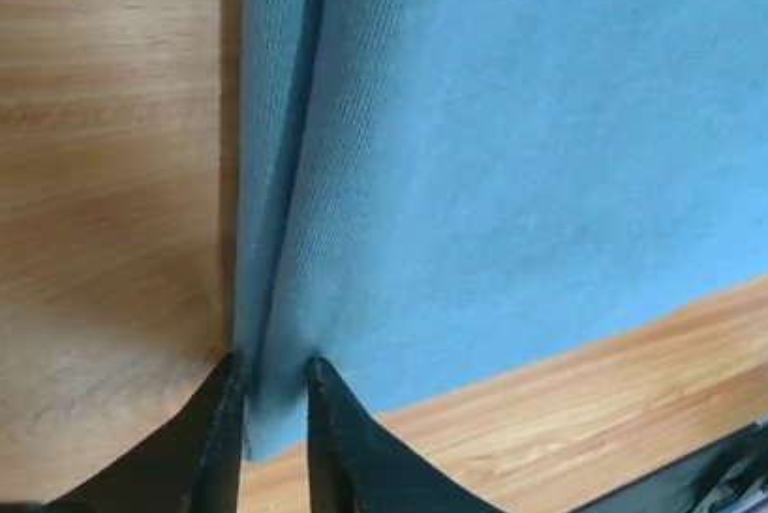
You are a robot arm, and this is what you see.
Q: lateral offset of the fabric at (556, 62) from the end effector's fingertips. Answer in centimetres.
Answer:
right: 5.3
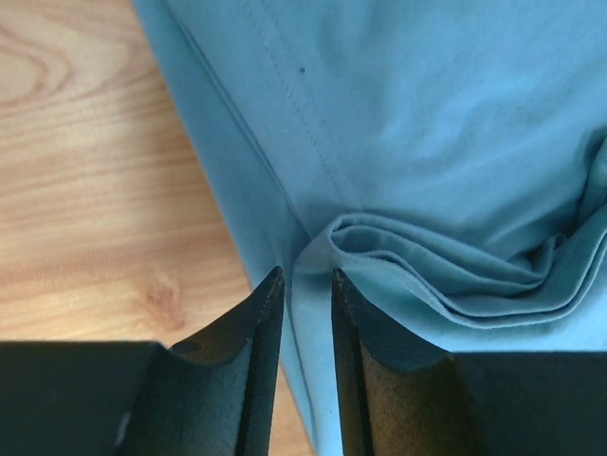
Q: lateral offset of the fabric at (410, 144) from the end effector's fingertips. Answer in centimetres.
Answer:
right: 3.9
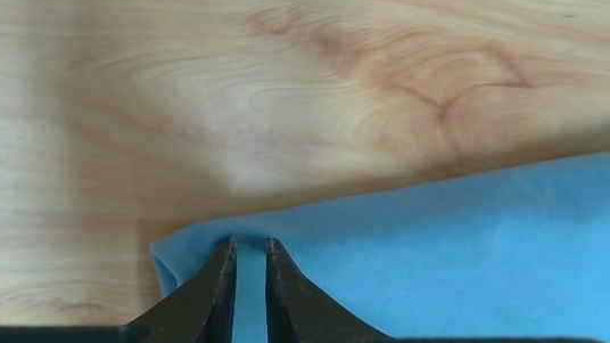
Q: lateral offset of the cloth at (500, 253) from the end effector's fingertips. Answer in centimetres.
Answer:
right: 11.1
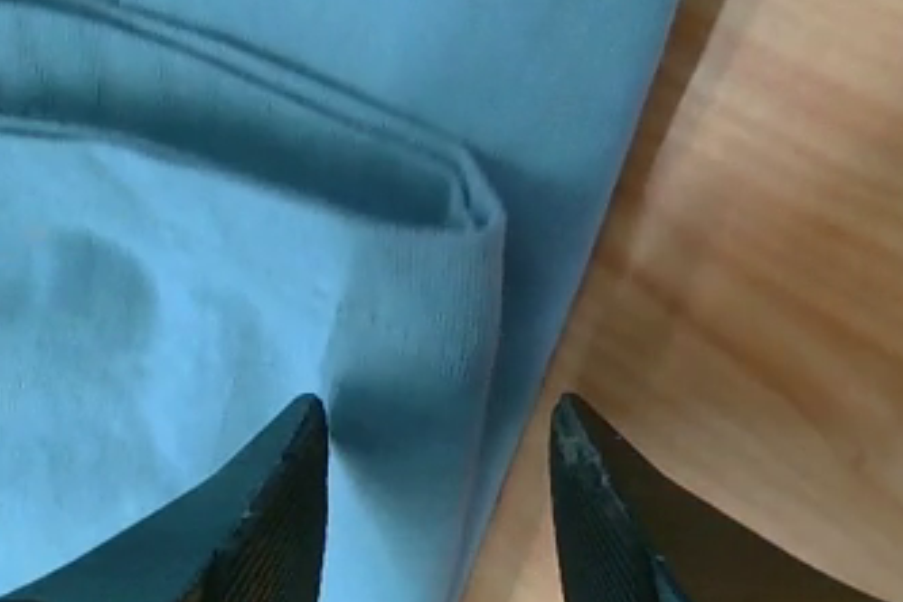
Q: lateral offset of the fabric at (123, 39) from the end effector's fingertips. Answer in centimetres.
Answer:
left: 4.6
